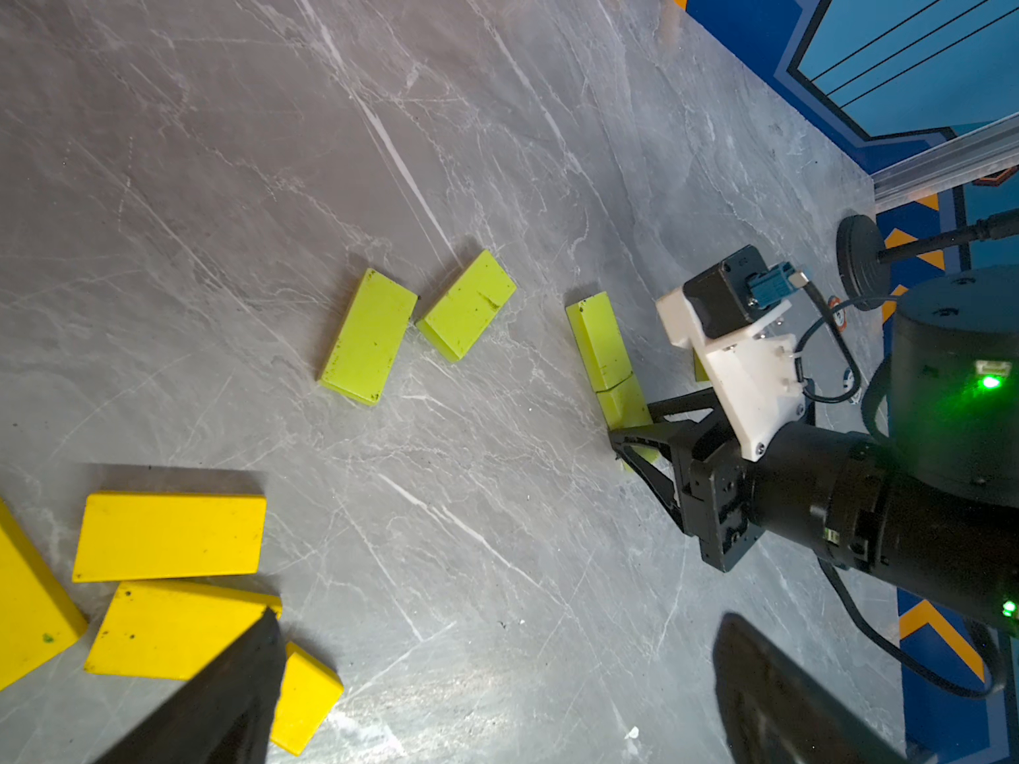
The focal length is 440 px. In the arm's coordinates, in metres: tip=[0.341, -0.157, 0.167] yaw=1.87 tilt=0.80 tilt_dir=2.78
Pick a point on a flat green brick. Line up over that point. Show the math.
Flat green brick: pixel (369, 335)
Going straight down, the gripper lands at: (342, 535)
Error right in the picture ≈ 0.006 m
Error up in the picture ≈ 0.092 m
Picture right, in the arm's axes = (cos(yaw), sin(yaw)) = (cos(1.87), sin(1.87)) = (-0.295, 0.956)
Picture up, in the arm's axes = (-sin(yaw), cos(yaw)) = (-0.956, -0.295)
Move = error right * picture right + error up * picture up = 0.006 * (-0.295, 0.956) + 0.092 * (-0.956, -0.295) = (-0.090, -0.021) m
New position = tip + move = (0.341, -0.157) + (-0.090, -0.021) = (0.251, -0.178) m
Length of the move = sqrt((-0.090)^2 + (-0.021)^2) = 0.092 m
Lined up before moving (within 0.02 m)? 0.092 >= 0.02, so no
